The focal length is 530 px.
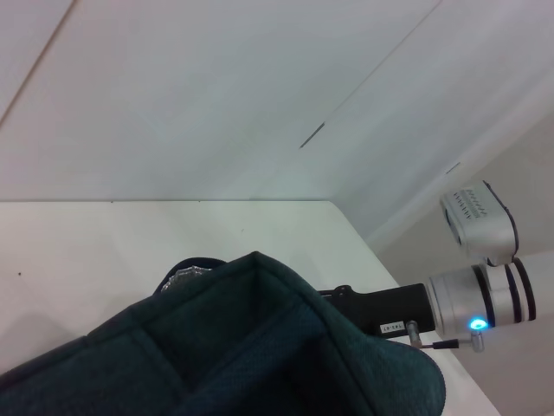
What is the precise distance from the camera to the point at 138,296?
1.500ft

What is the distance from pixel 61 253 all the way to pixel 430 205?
1.260 meters

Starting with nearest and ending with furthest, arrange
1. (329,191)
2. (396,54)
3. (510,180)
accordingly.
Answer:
(396,54) < (329,191) < (510,180)

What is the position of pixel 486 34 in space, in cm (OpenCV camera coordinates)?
(28.8, -23.6, 71.5)

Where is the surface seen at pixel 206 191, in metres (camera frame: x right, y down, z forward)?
(-0.076, -0.022, 0.612)

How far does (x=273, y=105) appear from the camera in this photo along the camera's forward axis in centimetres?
54.0

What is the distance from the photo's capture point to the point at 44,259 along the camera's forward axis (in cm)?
41.4

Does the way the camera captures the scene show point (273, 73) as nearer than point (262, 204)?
Yes

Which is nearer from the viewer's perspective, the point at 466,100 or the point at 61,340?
the point at 61,340

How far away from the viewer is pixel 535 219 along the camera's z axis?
4.812 feet

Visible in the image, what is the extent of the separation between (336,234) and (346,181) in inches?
4.13

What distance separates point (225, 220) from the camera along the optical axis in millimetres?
636

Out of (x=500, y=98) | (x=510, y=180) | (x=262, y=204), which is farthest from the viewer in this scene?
(x=510, y=180)

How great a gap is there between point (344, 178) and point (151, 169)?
17.13 inches

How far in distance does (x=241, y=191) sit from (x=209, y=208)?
0.200ft

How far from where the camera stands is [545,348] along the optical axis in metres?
1.372

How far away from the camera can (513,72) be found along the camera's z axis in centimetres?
92.6

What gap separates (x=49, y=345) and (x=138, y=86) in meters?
0.197

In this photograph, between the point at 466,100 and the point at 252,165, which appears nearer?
the point at 252,165

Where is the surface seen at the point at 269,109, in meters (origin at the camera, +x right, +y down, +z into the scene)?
(-0.002, -0.103, 0.542)

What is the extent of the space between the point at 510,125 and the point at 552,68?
8.65 inches

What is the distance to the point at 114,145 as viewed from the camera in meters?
0.443

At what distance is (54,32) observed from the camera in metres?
0.321
